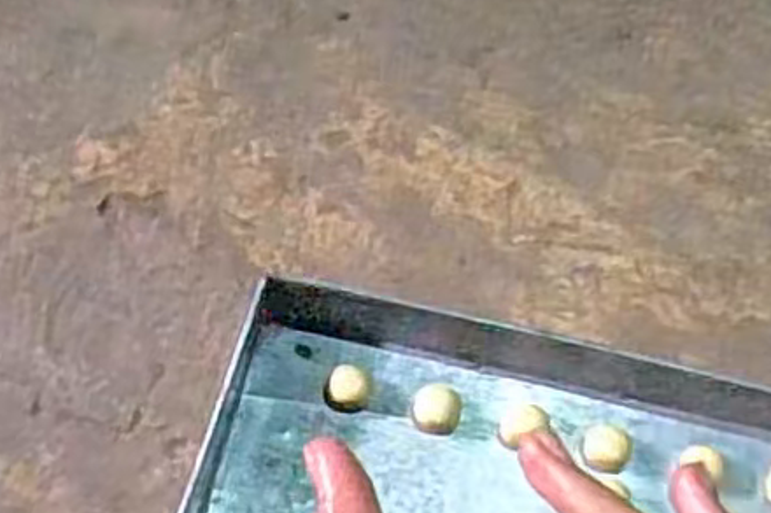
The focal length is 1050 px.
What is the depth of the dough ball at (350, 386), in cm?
68.4
